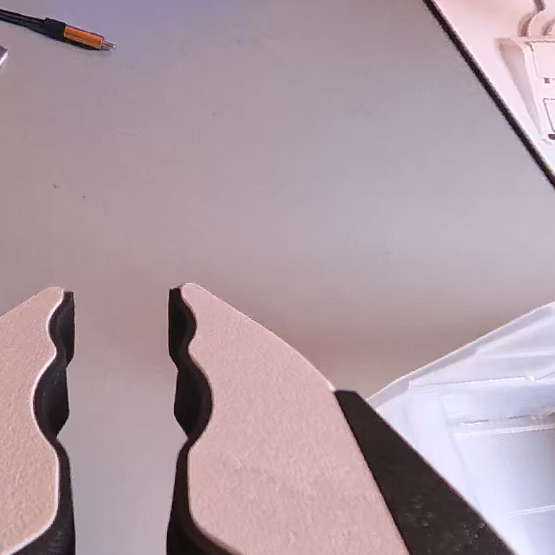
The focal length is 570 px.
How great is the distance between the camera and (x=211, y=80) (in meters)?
0.33

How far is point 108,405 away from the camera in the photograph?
0.712 feet

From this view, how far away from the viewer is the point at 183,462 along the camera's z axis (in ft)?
0.26

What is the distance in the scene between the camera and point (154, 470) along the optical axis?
0.21 m

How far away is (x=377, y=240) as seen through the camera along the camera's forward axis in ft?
1.04

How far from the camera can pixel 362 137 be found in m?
0.35

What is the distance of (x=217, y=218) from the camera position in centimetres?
28.4

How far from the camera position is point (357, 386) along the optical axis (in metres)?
0.27

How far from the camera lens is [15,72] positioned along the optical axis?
27.5 cm

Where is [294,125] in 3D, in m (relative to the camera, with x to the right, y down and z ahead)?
(0.004, -0.082, 0.334)
